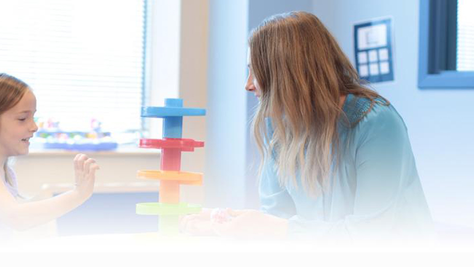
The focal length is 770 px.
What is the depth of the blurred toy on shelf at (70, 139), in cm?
293.9
